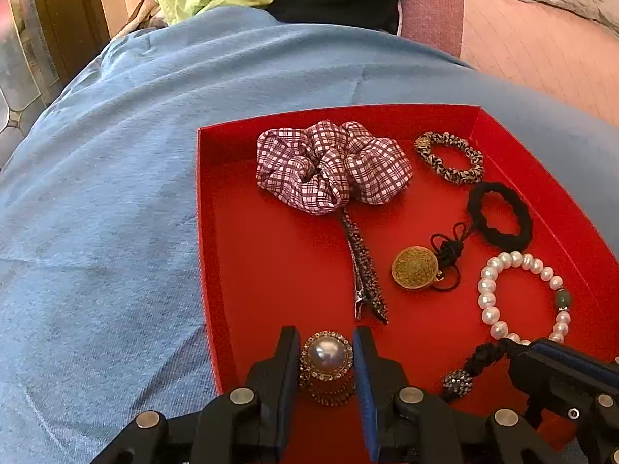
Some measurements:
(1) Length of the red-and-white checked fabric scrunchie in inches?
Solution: 4
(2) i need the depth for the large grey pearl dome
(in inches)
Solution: 5
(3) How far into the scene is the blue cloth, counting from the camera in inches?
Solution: 5
